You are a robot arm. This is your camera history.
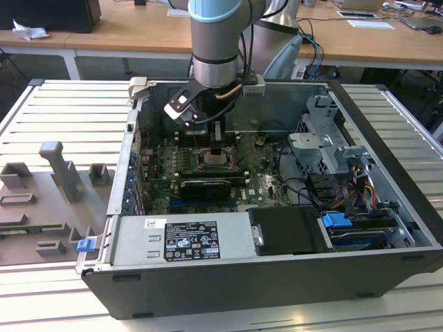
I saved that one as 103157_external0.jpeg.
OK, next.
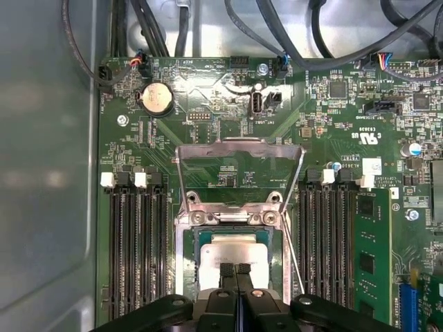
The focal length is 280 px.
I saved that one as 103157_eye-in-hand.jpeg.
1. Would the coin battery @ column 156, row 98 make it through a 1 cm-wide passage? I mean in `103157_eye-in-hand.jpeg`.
no
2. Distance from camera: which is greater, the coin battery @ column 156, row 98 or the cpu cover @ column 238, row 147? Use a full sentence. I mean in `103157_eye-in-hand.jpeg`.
Of the coin battery @ column 156, row 98 and the cpu cover @ column 238, row 147, the one sitting further away is the coin battery.
